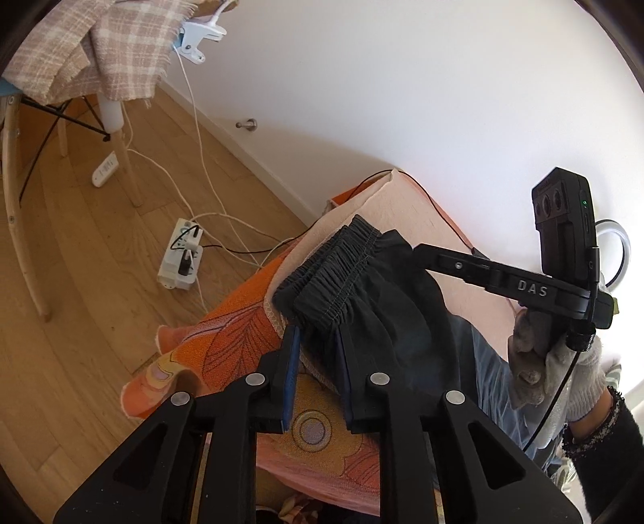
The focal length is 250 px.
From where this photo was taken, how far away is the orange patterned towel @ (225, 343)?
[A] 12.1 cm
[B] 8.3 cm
A
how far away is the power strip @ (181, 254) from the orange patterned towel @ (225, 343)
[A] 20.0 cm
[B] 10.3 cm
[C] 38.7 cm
C
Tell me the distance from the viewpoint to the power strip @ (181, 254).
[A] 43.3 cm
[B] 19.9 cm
A
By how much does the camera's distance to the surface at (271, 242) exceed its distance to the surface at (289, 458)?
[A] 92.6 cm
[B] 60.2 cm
B
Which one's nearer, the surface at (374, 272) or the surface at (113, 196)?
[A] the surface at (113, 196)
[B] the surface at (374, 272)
B
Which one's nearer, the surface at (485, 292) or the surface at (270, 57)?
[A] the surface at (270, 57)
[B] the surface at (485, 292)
B
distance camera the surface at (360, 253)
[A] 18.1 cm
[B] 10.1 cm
A
